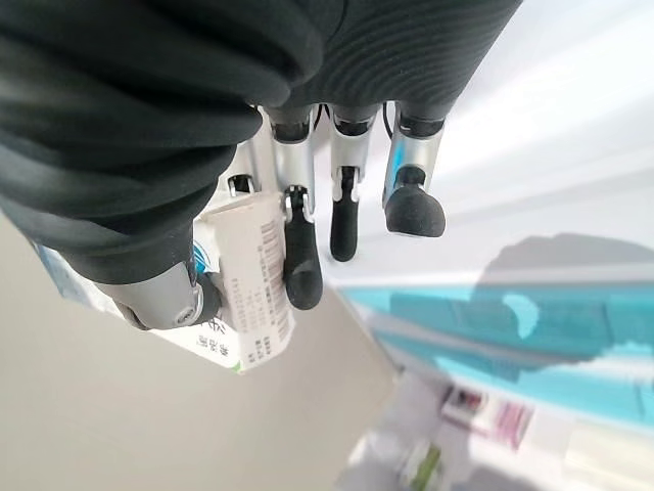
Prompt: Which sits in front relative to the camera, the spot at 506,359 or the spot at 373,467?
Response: spot at 506,359

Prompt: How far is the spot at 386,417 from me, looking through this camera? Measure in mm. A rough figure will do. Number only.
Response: 449

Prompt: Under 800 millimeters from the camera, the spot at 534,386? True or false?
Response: true

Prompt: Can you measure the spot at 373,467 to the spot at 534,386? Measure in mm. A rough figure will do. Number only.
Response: 247

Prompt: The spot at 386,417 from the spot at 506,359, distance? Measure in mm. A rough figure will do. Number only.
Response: 196

